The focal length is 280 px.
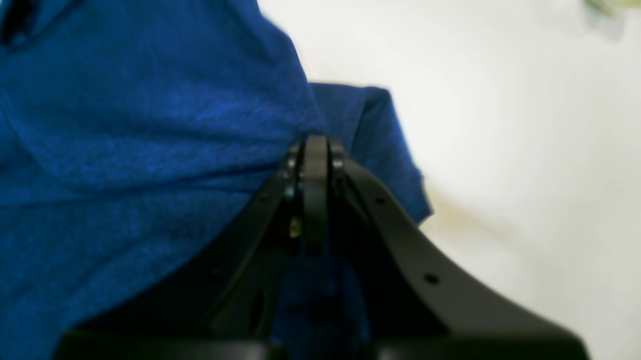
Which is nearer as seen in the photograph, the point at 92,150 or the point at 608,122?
the point at 92,150

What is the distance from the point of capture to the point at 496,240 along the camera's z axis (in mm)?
159

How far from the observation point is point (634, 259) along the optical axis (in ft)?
0.541

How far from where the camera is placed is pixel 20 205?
4.47 inches

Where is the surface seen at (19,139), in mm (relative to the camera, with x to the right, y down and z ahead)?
(-120, -16, 107)

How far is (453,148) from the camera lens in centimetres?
15.1

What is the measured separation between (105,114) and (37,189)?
44 mm

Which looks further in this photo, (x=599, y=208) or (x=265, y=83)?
(x=599, y=208)

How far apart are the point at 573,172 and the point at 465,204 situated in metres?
0.066

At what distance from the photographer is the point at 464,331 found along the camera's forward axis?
44mm

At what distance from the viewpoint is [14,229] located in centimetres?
11.4

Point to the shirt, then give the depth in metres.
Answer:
(125,150), 0.114 metres

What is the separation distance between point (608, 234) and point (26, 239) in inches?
11.89

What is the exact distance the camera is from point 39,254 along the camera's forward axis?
11.6 centimetres

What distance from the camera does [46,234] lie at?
116 millimetres

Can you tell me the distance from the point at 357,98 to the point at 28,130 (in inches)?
5.33

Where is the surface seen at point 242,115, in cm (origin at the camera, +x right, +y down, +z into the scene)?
(-3.4, -2.8, 11.8)
